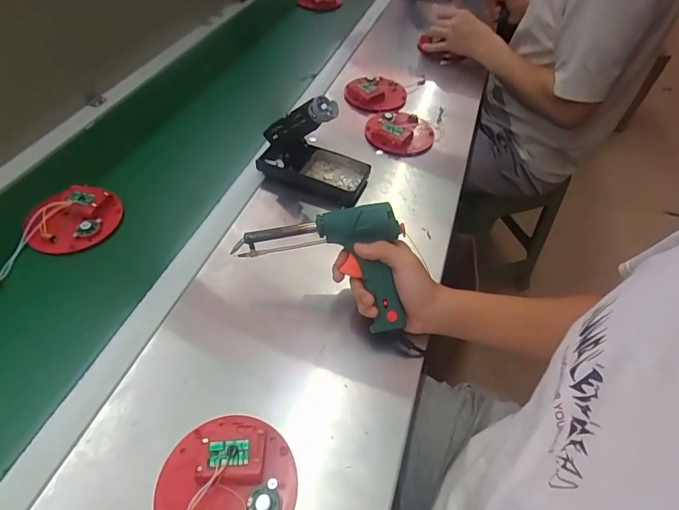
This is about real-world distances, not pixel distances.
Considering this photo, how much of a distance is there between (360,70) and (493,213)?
0.891 m

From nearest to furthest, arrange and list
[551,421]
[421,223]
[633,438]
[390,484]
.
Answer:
[633,438] → [551,421] → [390,484] → [421,223]

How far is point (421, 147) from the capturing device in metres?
0.715

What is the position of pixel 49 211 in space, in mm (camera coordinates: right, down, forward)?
(-389, -59, 556)

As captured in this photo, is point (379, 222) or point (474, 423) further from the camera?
point (474, 423)

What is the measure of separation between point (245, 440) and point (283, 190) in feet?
1.238

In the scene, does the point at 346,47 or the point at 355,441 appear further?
the point at 346,47

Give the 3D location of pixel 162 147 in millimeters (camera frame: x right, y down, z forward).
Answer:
(-442, -267, 1034)

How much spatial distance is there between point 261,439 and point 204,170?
40.88 inches

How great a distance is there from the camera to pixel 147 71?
897 millimetres

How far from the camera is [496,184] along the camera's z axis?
994mm

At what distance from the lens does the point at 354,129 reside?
981mm

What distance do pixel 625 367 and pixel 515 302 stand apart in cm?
25.0

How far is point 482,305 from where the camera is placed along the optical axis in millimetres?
472

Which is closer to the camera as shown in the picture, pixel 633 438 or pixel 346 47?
pixel 633 438

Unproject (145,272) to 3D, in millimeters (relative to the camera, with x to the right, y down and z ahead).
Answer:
(-560, 49, 1196)

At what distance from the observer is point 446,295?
0.462 meters

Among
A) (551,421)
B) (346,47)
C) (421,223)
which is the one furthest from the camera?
(346,47)

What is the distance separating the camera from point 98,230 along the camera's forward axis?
55.9 centimetres

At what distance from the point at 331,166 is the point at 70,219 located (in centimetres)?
38.0

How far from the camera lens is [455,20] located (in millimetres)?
870

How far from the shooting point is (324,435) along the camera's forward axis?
16.39 inches

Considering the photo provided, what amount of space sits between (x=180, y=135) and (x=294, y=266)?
68.3 centimetres
